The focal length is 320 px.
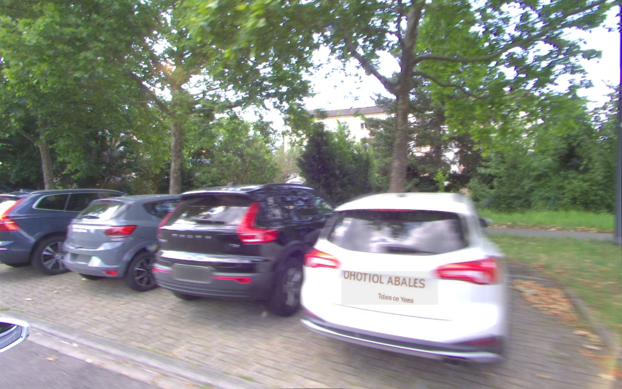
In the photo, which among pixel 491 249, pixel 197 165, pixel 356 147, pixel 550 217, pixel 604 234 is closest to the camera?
pixel 491 249

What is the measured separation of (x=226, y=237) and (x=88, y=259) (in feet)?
9.76

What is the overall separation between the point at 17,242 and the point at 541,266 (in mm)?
9548

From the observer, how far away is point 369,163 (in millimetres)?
16302

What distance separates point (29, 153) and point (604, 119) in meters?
38.1

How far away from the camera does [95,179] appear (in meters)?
26.2

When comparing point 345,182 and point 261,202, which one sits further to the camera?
point 345,182

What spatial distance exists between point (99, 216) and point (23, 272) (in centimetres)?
313

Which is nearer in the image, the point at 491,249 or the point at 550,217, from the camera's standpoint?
the point at 491,249

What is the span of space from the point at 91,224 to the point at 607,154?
20.9m

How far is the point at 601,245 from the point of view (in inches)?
344

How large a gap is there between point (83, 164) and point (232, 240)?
50.3 ft

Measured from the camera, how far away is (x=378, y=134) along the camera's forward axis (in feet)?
79.2

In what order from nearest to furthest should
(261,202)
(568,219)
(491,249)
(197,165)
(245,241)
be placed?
1. (491,249)
2. (245,241)
3. (261,202)
4. (568,219)
5. (197,165)

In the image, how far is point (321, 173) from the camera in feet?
53.7

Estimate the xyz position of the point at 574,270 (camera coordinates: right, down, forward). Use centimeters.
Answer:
(452, 116, 547)

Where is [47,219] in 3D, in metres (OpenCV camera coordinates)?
(-5.14, 0.36, 6.19)

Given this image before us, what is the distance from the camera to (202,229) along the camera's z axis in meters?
3.57

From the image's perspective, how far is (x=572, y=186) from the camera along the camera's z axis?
16.2m

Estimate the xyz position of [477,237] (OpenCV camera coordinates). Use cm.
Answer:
(128, 28, 245)

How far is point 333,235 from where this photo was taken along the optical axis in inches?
110

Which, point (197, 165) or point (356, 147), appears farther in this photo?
point (197, 165)

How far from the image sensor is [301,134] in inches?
717
